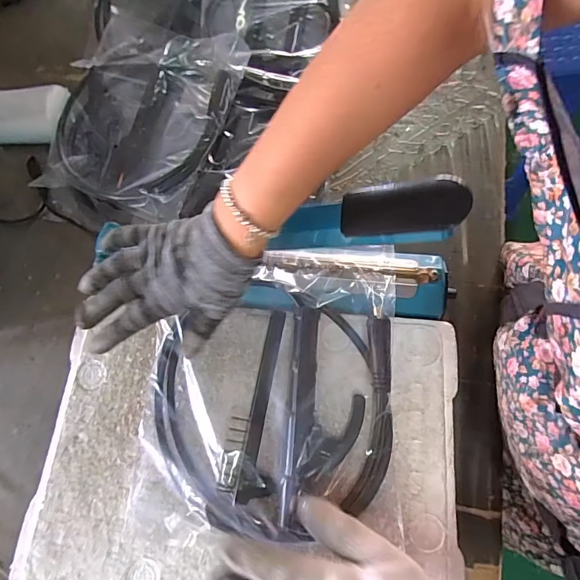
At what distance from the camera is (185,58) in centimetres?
61.9

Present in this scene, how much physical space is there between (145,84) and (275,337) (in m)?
0.417

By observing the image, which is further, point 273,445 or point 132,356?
point 132,356

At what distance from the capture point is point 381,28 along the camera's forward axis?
22.8cm

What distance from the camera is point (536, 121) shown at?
0.251 metres

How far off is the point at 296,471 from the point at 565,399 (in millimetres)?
224

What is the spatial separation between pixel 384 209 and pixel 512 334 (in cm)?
15.8

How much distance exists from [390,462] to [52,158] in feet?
1.859

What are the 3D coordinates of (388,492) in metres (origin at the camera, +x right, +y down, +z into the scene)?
(0.091, 0.188, 0.384)

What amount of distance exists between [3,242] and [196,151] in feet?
0.967

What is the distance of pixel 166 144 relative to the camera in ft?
1.811

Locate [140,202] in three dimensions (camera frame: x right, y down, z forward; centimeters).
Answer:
(-18.9, -11.0, 52.1)

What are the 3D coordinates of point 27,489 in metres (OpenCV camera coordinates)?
(-0.288, 0.218, 0.452)

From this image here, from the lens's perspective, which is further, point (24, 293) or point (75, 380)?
point (24, 293)

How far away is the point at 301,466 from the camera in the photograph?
14.49 inches

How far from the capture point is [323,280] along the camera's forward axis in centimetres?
43.5

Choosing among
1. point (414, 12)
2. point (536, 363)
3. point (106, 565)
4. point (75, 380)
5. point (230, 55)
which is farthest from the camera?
point (230, 55)

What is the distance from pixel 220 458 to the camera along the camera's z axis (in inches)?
14.76

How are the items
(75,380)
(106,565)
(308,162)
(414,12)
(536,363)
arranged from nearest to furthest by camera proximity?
(414,12)
(308,162)
(536,363)
(106,565)
(75,380)

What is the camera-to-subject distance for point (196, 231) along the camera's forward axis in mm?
325

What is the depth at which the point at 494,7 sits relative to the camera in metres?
0.209

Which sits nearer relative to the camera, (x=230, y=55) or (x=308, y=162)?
(x=308, y=162)

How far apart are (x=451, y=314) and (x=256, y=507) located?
0.310 metres
